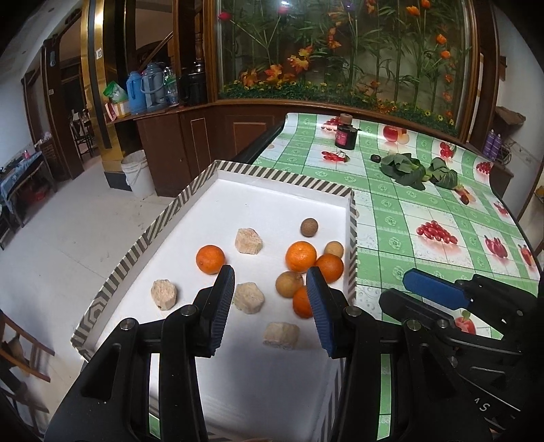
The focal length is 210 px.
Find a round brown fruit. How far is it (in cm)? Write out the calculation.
Location: (289, 281)
Opposite edges: (279, 275), (296, 290)
Size in pixels = √((296 - 279)² + (290 - 275)²) = 23 px
True size ≈ 2.2 cm
Depth = focal length · true size / size in pixels = 210 · 2.2 / 23 = 20.1 cm
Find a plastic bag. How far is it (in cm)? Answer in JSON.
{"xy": [114, 91], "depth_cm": 107.9}
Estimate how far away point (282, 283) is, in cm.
18.9
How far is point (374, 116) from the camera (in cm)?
104.2
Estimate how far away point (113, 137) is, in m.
1.42
